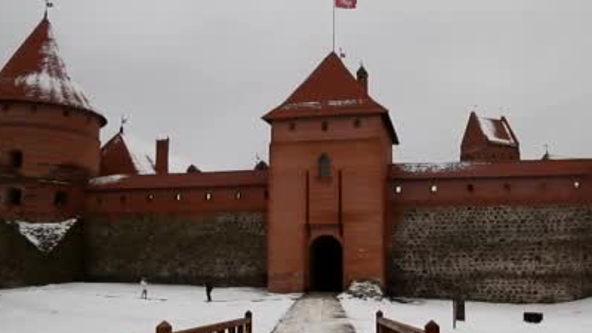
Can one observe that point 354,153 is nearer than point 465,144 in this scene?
Yes

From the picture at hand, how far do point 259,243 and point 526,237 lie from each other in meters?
10.1

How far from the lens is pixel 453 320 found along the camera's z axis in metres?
17.6

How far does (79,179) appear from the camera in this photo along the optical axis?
95.9ft

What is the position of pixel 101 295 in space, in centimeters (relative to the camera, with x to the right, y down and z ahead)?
(-653, 435, 2350)

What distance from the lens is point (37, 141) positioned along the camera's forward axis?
28251 millimetres

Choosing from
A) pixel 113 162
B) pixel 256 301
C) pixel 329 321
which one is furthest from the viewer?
pixel 113 162

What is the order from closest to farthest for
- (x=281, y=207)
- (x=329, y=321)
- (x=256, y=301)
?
(x=329, y=321) → (x=256, y=301) → (x=281, y=207)

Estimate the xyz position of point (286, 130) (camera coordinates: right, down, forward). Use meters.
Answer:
(-0.35, -1.37, 26.35)

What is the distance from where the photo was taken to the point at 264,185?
27031mm

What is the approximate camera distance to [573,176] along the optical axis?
24.0 metres

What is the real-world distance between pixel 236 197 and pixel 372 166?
5776mm

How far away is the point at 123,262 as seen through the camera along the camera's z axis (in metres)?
28.2

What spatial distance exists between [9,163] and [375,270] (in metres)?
15.2

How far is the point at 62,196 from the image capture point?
28.7 meters

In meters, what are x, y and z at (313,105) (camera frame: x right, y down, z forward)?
(0.68, -2.36, 26.32)

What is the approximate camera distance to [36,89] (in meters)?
28.6

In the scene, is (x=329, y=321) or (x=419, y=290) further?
(x=419, y=290)

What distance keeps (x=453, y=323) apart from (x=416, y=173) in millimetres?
9315

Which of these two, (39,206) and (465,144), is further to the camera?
(465,144)

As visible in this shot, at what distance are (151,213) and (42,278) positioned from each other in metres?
4.71

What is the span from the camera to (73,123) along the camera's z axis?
29094 mm

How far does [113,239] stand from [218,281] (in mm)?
5073
